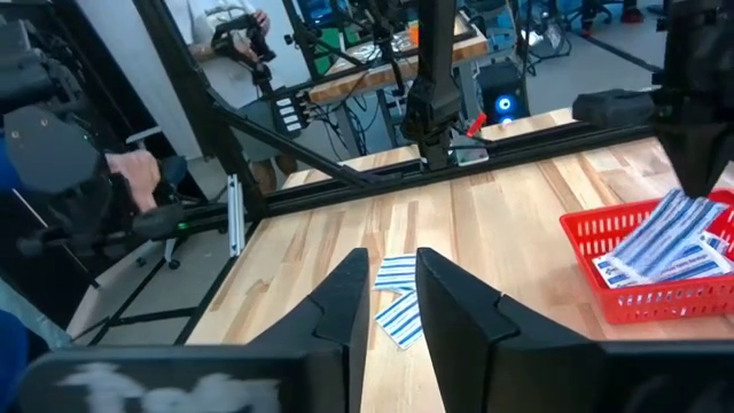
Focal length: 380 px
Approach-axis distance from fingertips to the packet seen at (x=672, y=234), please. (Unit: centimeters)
22.2 cm.

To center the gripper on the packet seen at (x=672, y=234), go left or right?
Right.

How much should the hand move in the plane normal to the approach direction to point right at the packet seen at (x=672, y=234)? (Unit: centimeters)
28.2 cm right, 9.5 cm down.

